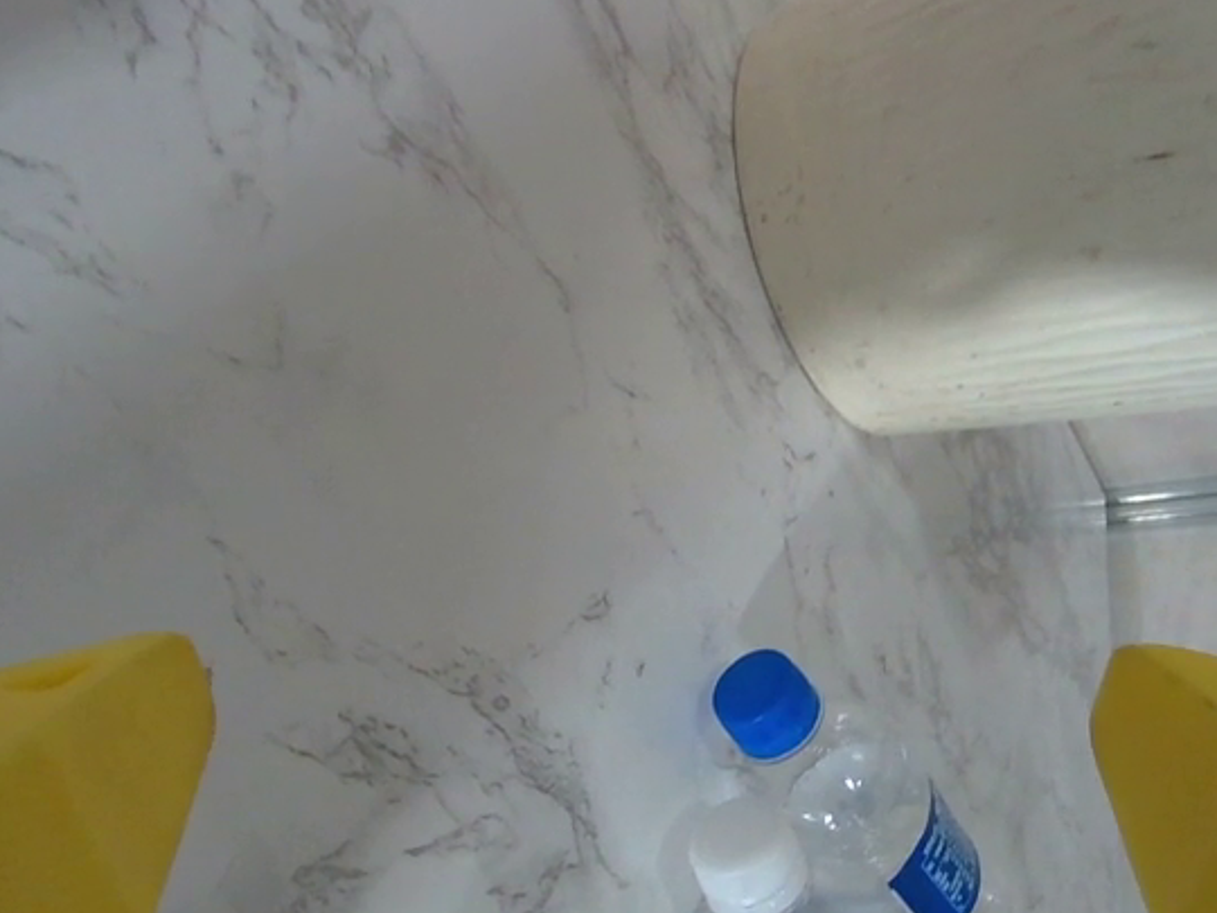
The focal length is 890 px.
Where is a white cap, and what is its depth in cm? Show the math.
Location: (747, 855)
Edges: (700, 881), (795, 840)
Size in the image = √((795 − 700)² + (881 − 840)²) = 103 px
Real size ≈ 2.8 cm
Distance = focal length × real size / size in the image = 890 × 2.8 / 103 = 24.2 cm
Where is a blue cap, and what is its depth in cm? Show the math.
Location: (767, 702)
Edges: (735, 663), (798, 746)
Size in the image = √((798 − 735)² + (746 − 663)²) = 104 px
Real size ≈ 3.1 cm
Distance = focal length × real size / size in the image = 890 × 3.1 / 104 = 26.5 cm
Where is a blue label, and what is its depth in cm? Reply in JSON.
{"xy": [938, 882], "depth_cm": 28.2}
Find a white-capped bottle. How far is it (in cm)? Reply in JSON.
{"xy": [877, 826], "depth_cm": 27.5}
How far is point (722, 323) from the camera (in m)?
0.34
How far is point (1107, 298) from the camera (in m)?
0.30
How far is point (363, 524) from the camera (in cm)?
20.3
